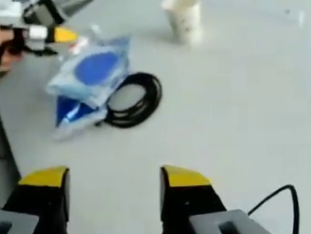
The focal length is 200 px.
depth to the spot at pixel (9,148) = 365 millimetres
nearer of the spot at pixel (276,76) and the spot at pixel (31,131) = the spot at pixel (276,76)
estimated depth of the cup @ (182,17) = 316 millimetres
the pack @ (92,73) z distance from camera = 348 millimetres
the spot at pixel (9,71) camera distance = 561 millimetres
